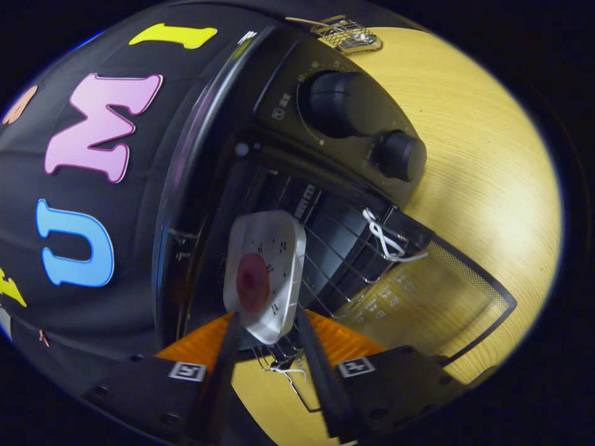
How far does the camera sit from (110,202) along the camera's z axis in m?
0.382

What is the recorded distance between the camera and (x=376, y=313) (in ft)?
0.576

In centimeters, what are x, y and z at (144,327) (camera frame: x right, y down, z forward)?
(-59.4, 48.0, 52.8)

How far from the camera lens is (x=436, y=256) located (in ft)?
0.476

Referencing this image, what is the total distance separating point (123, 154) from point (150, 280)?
0.465 meters

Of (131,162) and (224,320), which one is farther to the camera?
(131,162)

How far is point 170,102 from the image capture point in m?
0.370

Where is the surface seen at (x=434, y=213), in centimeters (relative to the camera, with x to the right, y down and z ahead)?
(13.0, -1.2, 15.8)

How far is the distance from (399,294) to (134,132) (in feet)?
2.153

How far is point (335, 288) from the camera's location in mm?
179

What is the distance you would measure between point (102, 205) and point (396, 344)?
704mm

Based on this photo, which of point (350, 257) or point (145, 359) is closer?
point (145, 359)

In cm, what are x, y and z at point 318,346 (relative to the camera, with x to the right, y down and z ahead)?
(1.4, 7.4, 8.8)

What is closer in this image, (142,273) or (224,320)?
(224,320)

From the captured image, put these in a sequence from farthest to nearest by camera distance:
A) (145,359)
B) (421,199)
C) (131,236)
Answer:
1. (131,236)
2. (421,199)
3. (145,359)

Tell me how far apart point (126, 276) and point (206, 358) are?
0.657 metres

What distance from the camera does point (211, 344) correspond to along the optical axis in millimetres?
84

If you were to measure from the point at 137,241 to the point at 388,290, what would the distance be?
2.062ft

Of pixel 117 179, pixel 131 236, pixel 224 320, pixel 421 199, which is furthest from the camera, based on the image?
pixel 131 236

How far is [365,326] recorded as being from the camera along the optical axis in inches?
7.05

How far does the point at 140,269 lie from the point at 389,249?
0.676 m

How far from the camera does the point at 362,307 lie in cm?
19.0

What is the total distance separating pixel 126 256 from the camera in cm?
45.1
